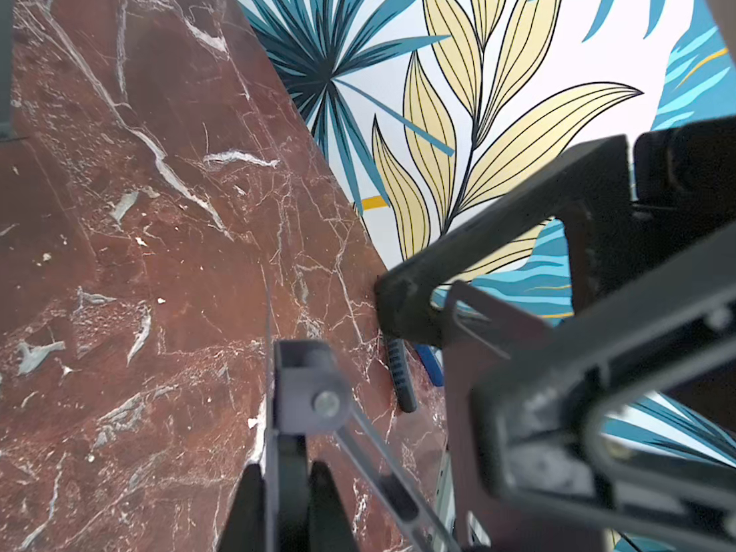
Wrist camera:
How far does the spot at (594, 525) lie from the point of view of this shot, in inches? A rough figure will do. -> 3 in.
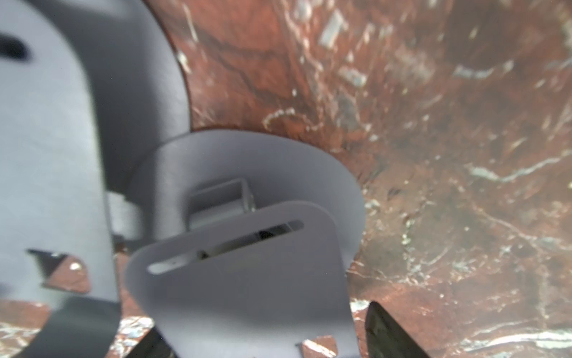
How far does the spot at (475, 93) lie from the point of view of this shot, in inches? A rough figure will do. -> 3 in.
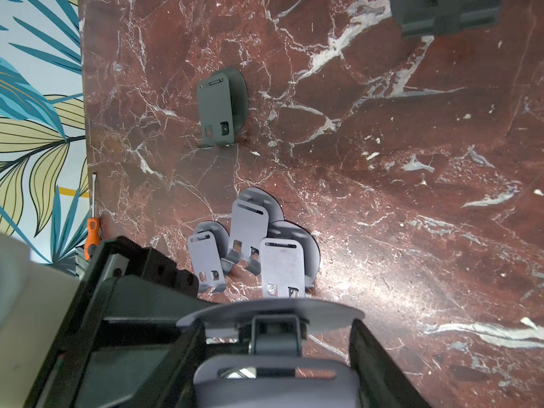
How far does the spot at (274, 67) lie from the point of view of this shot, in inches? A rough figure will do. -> 11 in.
